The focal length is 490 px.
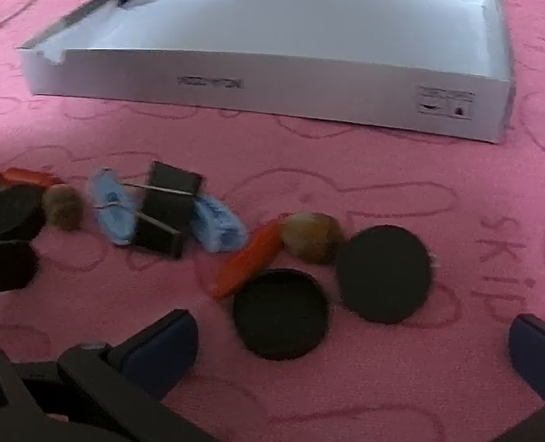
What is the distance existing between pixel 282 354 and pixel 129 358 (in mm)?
65

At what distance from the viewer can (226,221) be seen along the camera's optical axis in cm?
18.4

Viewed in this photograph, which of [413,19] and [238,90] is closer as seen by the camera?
[238,90]

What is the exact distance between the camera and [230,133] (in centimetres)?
25.0

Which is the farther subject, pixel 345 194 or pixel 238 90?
pixel 238 90

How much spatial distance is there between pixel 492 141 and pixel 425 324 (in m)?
0.115

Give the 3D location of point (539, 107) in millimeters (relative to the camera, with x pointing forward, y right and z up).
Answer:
(251, 153, 66)

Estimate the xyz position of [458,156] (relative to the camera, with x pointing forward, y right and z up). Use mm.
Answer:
(223, 88, 31)

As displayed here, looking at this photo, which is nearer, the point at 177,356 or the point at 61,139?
the point at 177,356

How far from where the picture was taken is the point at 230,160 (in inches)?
9.22

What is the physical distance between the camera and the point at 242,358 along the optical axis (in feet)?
0.520

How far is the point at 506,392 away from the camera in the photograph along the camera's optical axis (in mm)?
137

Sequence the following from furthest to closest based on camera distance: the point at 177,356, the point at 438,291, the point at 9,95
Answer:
the point at 9,95 → the point at 438,291 → the point at 177,356

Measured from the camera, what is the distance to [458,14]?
13.85 inches

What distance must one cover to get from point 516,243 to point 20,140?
27.3 cm

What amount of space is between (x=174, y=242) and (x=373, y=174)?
9.4cm

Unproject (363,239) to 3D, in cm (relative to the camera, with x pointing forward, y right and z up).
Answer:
(16.8, 3.1, -0.7)

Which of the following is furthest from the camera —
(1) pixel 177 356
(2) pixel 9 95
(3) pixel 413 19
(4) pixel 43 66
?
(3) pixel 413 19

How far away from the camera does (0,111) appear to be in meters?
0.303

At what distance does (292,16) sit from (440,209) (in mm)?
227

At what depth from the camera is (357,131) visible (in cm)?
24.3

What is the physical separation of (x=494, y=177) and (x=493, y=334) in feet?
0.286

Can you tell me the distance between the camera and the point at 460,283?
0.170 meters
